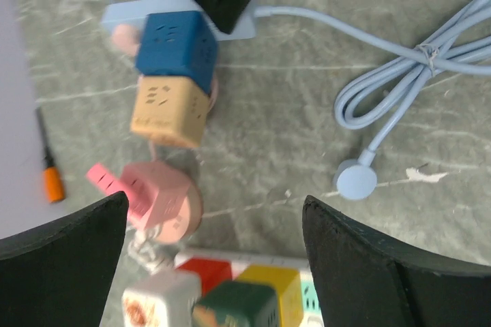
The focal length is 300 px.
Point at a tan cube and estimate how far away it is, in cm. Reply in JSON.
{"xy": [172, 102], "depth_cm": 27.2}
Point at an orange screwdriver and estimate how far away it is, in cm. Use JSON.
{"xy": [52, 177], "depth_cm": 54.5}
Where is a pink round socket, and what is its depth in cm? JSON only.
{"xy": [126, 33], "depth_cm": 31.9}
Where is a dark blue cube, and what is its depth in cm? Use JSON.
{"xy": [178, 49], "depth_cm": 26.9}
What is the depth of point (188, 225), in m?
0.389
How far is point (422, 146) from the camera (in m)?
0.270
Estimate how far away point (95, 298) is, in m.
0.112
